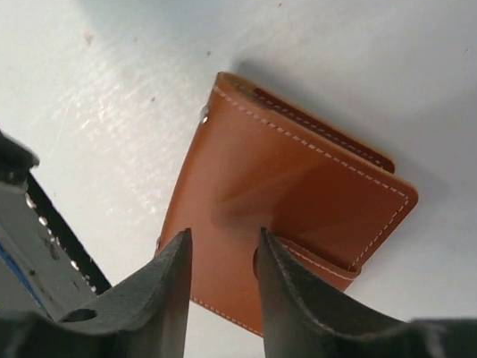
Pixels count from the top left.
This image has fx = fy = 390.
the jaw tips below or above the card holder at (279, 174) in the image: below
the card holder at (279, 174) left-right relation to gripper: right
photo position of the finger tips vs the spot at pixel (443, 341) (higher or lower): higher
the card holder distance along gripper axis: 1.2 cm
